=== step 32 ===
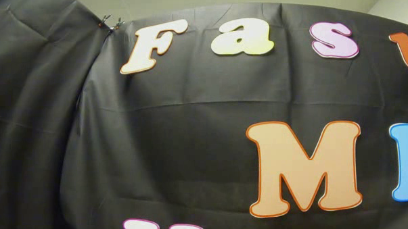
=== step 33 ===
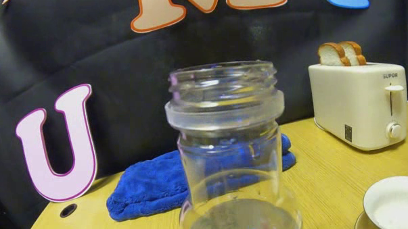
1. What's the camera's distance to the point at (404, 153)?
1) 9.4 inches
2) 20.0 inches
1
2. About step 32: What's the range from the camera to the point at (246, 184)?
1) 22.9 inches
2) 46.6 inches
1
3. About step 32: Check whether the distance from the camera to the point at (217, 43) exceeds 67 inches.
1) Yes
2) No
2
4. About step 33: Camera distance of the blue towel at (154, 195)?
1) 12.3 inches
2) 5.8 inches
1
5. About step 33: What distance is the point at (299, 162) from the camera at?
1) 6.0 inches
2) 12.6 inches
2
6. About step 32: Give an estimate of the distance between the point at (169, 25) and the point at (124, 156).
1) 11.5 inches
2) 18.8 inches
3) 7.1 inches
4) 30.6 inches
4
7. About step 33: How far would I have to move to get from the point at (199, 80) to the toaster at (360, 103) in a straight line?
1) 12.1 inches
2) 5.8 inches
1
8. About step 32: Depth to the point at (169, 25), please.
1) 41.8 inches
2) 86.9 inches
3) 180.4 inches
1
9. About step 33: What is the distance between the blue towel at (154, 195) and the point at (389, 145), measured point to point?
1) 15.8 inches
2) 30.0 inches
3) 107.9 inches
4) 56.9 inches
1
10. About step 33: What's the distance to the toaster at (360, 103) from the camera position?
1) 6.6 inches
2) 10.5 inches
2
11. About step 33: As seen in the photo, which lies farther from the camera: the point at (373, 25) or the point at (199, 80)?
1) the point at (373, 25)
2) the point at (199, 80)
1
